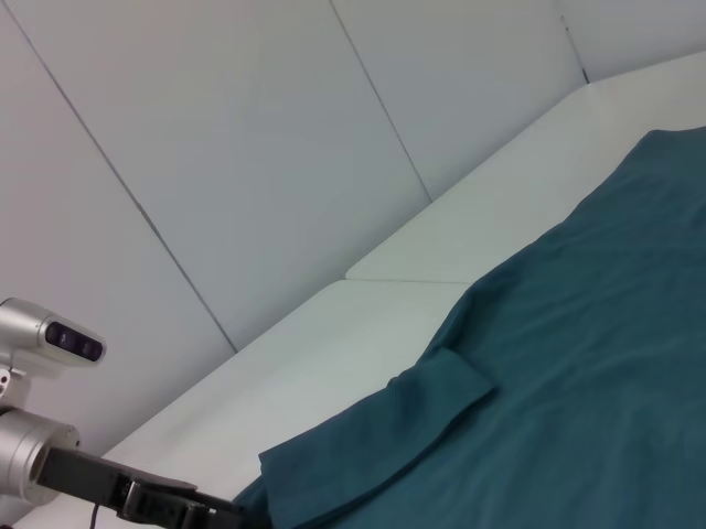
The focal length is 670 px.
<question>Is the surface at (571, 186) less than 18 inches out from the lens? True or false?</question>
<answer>False</answer>
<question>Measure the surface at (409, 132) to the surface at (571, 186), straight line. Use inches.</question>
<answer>12.7 inches</answer>
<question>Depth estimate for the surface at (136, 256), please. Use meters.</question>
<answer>0.858 meters</answer>
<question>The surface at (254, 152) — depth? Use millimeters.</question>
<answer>918 millimeters</answer>
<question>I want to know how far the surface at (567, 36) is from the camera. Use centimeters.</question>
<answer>113.7 centimeters</answer>
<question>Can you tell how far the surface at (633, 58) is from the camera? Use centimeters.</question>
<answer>107.1 centimeters</answer>
